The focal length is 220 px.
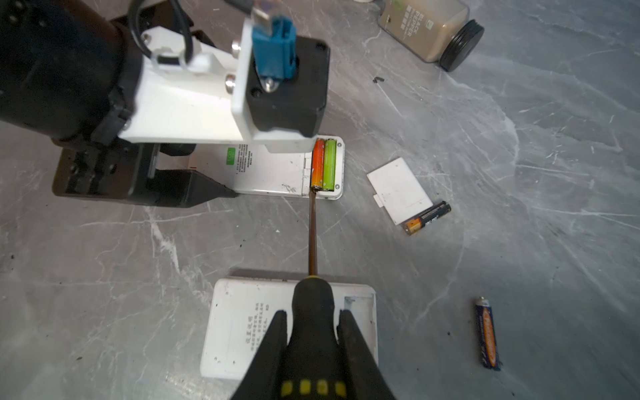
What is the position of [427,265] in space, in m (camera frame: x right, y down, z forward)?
(0.095, 0.055, 0.185)

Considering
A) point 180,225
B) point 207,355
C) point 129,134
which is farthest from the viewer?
point 180,225

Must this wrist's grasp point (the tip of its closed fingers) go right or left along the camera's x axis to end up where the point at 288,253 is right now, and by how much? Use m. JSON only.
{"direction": "left", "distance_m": 0.019}

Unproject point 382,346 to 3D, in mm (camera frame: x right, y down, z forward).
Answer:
(52, 107, 167)

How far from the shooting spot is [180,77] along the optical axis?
9.2 centimetres

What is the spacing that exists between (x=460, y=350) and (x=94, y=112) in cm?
25.6

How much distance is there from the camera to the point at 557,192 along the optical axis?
8.04 inches

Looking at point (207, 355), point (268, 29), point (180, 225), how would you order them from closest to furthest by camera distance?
point (268, 29) → point (207, 355) → point (180, 225)

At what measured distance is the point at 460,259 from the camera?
186 mm

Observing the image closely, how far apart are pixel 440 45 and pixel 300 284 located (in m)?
0.263

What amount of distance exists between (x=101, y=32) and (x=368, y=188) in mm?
191

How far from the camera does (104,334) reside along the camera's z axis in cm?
17.3

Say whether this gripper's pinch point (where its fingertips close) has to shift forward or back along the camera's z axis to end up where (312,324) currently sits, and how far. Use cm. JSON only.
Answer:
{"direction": "back", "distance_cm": 1.7}

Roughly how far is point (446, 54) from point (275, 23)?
9.40 inches

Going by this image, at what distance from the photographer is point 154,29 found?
0.351ft

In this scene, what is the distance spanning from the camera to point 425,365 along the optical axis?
0.533 ft

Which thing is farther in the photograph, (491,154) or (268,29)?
(491,154)

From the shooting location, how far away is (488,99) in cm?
24.0

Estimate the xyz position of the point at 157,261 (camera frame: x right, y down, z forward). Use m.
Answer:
(-0.132, 0.054, 0.190)

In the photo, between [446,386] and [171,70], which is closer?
[171,70]

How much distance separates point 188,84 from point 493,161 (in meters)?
0.257

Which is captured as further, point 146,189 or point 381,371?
point 381,371

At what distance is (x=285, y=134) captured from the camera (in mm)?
104

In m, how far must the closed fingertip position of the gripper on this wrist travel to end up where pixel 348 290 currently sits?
0.079

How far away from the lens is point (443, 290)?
0.179m

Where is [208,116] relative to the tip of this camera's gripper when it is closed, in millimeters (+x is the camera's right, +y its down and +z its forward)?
(-45, -82, 5)

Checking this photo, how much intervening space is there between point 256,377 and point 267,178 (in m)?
0.150
